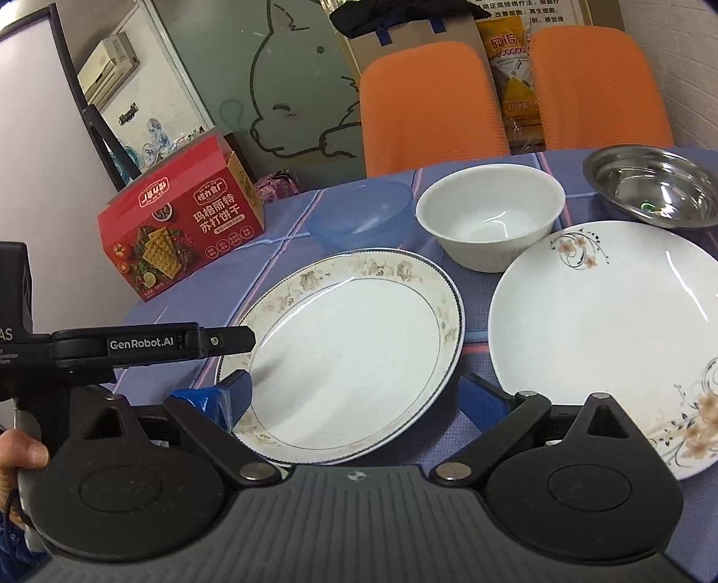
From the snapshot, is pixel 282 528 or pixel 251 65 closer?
pixel 282 528

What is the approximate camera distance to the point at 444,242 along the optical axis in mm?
219

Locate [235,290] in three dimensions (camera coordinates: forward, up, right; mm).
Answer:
(354, 3, -138)

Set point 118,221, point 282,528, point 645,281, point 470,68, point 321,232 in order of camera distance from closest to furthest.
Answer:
point 282,528, point 645,281, point 321,232, point 118,221, point 470,68

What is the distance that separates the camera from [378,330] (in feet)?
0.744

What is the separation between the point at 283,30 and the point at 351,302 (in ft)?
4.486

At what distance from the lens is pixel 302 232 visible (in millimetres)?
394

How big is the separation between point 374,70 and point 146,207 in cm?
64.1

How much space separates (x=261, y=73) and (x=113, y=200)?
45.81 inches

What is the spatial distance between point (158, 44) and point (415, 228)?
71.81 inches

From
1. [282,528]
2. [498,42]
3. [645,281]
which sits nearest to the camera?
[282,528]

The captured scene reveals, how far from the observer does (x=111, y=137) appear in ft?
1.507

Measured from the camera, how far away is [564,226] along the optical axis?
9.44 inches

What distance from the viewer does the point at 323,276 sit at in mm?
272

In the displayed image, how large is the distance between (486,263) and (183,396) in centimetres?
19.5

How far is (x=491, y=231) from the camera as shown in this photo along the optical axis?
26.2cm

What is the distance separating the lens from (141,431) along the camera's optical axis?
0.062 metres

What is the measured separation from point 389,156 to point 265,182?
851 millimetres

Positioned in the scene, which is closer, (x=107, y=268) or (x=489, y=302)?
(x=489, y=302)

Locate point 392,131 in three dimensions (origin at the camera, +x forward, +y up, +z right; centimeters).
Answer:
(76.4, 40.2, 8.0)

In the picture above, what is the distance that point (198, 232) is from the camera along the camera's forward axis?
1.341ft

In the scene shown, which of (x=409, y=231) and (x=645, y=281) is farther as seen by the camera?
(x=409, y=231)

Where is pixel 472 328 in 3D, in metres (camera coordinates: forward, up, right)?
(0.207, -0.022, 0.072)
